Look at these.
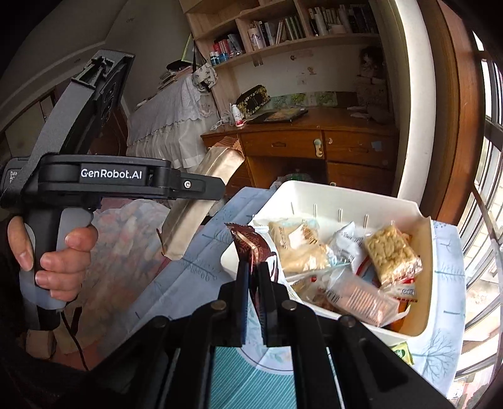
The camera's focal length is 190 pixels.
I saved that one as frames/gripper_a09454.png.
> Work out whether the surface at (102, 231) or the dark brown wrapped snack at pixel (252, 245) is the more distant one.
That would be the surface at (102, 231).
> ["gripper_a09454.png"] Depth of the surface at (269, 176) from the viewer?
Its depth is about 53.8 in.
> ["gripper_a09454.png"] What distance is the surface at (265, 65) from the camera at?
The depth is 43.3 in.
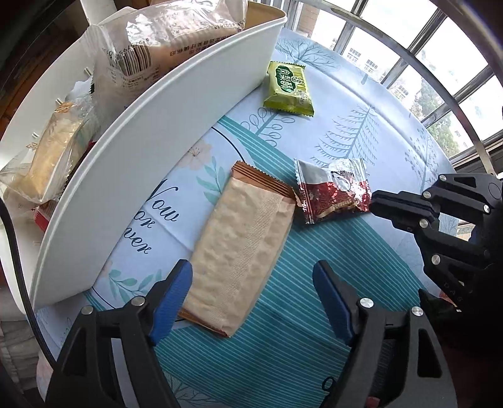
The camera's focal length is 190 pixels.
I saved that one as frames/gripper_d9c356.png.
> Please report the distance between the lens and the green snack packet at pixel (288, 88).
Around 5.2 in.
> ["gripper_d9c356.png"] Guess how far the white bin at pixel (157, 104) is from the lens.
It's roughly 2.5 in from the lens.
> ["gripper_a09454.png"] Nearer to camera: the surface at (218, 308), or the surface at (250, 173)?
The surface at (218, 308) is closest.
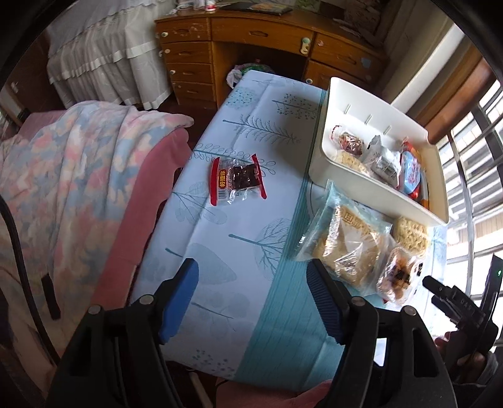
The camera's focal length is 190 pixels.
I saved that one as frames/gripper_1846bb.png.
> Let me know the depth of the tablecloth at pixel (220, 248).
I'd say 11.2 in.
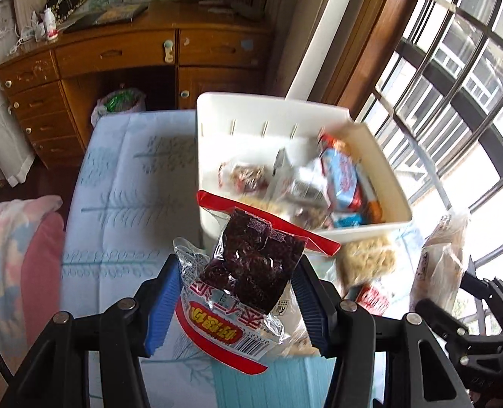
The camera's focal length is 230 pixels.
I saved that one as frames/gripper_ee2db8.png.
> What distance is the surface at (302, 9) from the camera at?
19.0 in, roughly.
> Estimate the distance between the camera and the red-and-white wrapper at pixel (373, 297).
The depth is 11.6 in.
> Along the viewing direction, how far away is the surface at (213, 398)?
The surface at (213, 398) sits about 8.1 in away.
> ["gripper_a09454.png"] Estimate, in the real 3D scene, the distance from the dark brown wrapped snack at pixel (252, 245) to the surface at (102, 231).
I get 47.4 in.
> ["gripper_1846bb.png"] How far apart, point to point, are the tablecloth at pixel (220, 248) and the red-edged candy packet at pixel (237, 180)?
Around 4.2 in, point to point.
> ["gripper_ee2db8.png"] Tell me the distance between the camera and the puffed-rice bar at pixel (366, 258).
It's 11.9 in away.
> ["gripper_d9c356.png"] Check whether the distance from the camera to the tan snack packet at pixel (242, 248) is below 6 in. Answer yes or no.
Yes.
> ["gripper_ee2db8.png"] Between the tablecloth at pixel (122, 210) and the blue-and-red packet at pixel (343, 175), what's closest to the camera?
The nearer one is the tablecloth.
